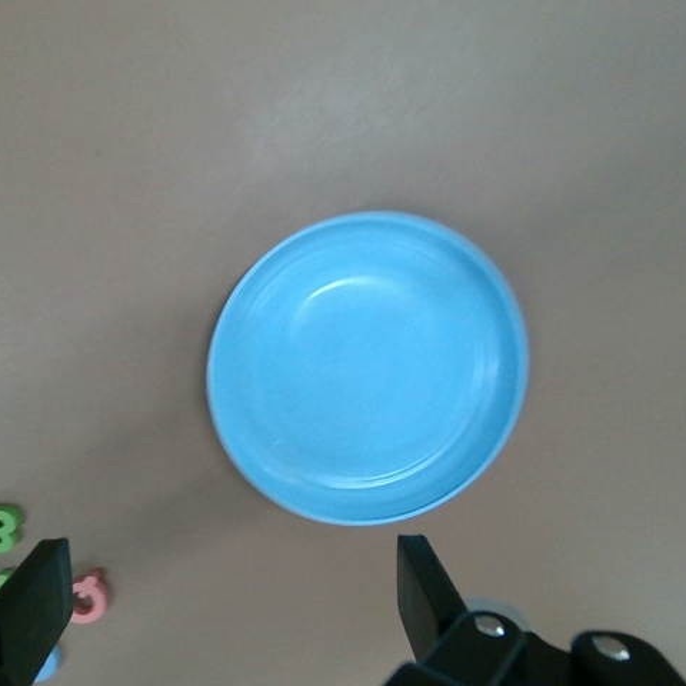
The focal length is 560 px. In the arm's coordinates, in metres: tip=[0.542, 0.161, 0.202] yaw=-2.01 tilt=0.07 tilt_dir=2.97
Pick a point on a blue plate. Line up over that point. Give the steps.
Blue plate: pixel (368, 365)
Spot straight below the gripper: (245, 384)
Error right in the picture ~ 0.080 m
Error up in the picture ~ 0.010 m
Picture right, in the arm's axes = (cos(yaw), sin(yaw)) = (cos(-2.01), sin(-2.01)) = (-0.425, -0.905)
Picture up, in the arm's axes = (-sin(yaw), cos(yaw)) = (0.905, -0.425)
Move = error right * picture right + error up * picture up = 0.080 * (-0.425, -0.905) + 0.010 * (0.905, -0.425) = (-0.025, -0.077) m
New position = tip + move = (0.542, 0.161) + (-0.025, -0.077) = (0.517, 0.084) m
Distance to move = sqrt((-0.025)**2 + (-0.077)**2) = 0.081 m
Lined up before moving (within 0.02 m)? 0.081 >= 0.02, so no
